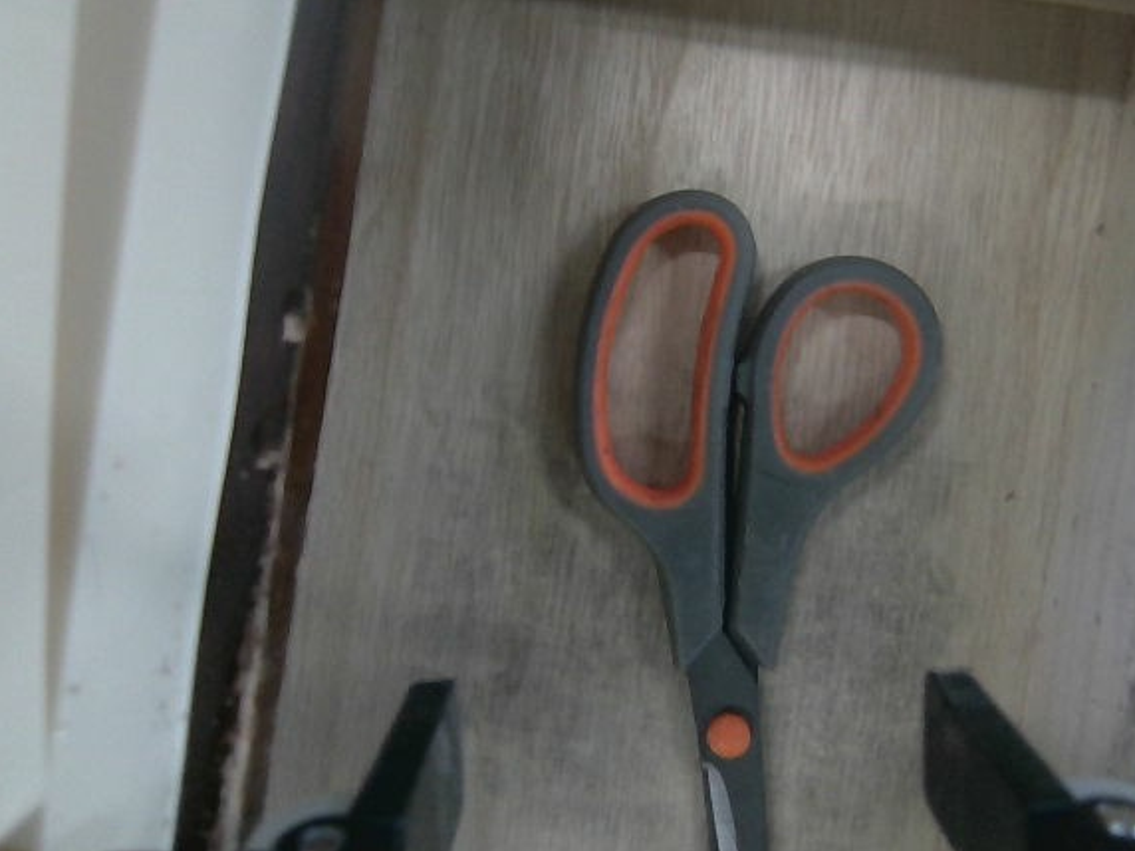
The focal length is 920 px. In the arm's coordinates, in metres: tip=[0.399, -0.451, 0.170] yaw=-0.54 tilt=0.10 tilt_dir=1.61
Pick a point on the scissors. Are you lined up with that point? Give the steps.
Scissors: at (723, 528)
Going straight down, the gripper lands at: (686, 638)
Gap right in the picture ~ 0.008 m
Gap up in the picture ~ 0.023 m
Picture right, in the arm's axes = (cos(yaw), sin(yaw)) = (cos(-0.54), sin(-0.54)) = (0.858, -0.514)
Picture up, in the arm's axes = (-sin(yaw), cos(yaw)) = (0.514, 0.858)
Move = gap right * picture right + gap up * picture up = 0.008 * (0.858, -0.514) + 0.023 * (0.514, 0.858) = (0.019, 0.016) m
Goal = tip + move = (0.399, -0.451) + (0.019, 0.016) = (0.418, -0.435) m
Length of the move = sqrt(0.019**2 + 0.016**2) = 0.025 m
Lined up (within 0.02 m)? 0.025 >= 0.02, so no
